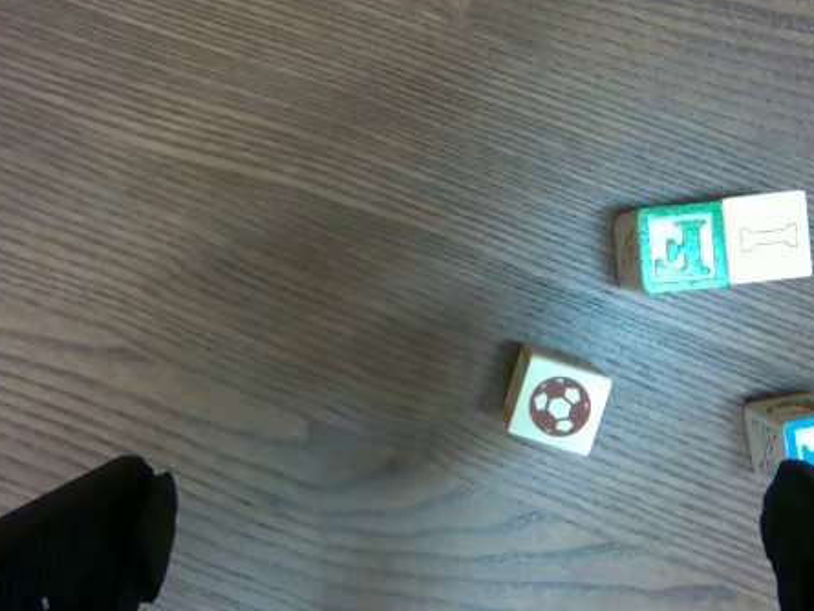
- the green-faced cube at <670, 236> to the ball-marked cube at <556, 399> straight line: 0.070 m
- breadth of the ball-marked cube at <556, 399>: 0.033 m
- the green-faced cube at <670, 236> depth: 0.208 m
